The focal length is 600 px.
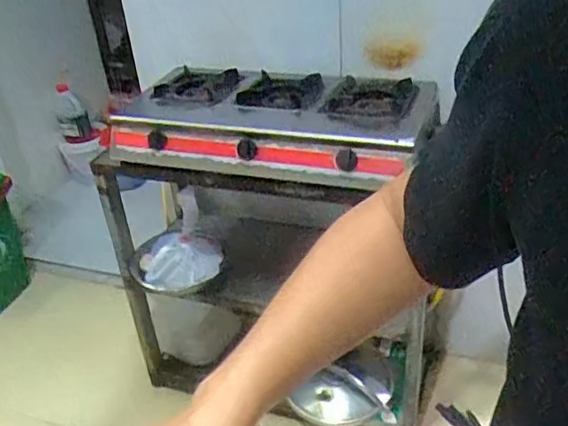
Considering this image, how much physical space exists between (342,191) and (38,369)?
1171mm

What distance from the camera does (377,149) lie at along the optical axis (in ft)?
3.944

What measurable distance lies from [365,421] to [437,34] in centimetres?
101.0

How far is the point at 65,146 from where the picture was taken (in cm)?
256.8

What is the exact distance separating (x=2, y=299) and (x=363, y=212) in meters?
2.051

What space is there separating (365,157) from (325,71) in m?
0.307

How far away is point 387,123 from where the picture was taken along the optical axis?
1.223m

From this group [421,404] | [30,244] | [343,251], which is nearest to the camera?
[343,251]

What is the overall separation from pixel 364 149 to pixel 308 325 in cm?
78.3

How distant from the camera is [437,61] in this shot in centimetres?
136.1

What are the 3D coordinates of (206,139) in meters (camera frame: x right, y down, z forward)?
(-0.163, -0.155, 1.268)

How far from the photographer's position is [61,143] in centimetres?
255.6

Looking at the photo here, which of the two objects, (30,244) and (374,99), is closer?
(374,99)

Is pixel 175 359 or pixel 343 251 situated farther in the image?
pixel 175 359

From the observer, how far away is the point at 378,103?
1.279 metres

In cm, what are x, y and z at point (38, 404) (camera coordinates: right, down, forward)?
(-70.3, 54.9, 172.4)

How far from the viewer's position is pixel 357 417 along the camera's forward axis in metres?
1.614

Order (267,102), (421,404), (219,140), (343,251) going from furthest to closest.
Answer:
(421,404)
(267,102)
(219,140)
(343,251)

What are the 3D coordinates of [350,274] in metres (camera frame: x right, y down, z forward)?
(0.052, 0.048, 0.472)

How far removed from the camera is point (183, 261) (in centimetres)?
150.2

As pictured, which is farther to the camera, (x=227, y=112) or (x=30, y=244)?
(x=30, y=244)

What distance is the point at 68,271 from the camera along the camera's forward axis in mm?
2185

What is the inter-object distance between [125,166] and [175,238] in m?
0.243
